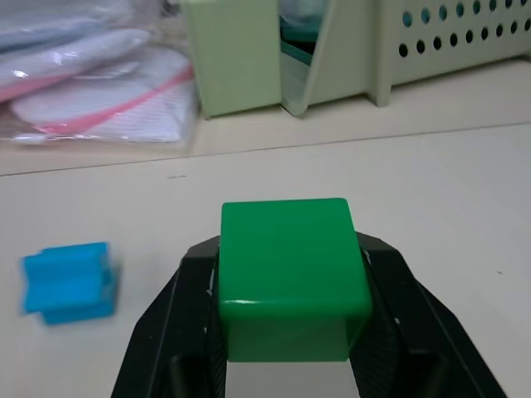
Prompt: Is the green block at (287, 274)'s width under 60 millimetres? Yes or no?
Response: yes

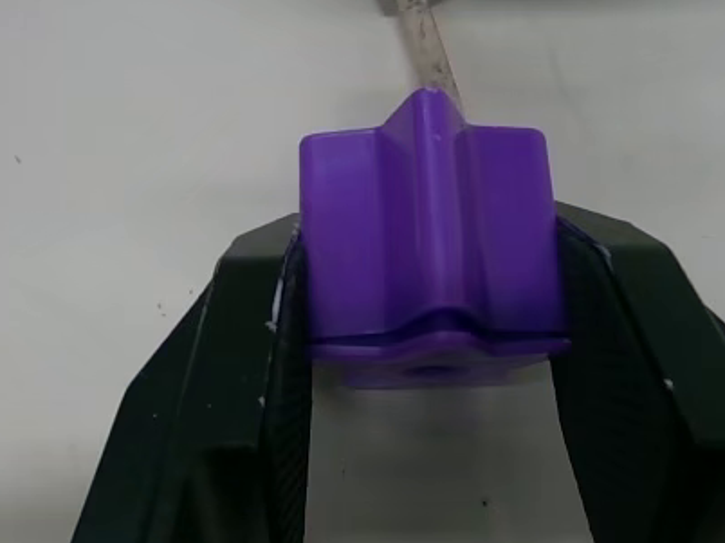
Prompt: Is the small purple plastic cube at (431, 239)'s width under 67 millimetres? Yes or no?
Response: yes

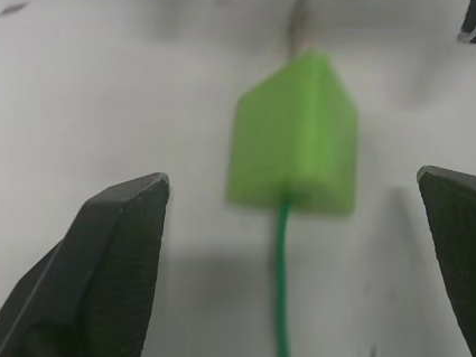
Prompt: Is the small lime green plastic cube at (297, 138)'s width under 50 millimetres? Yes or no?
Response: yes

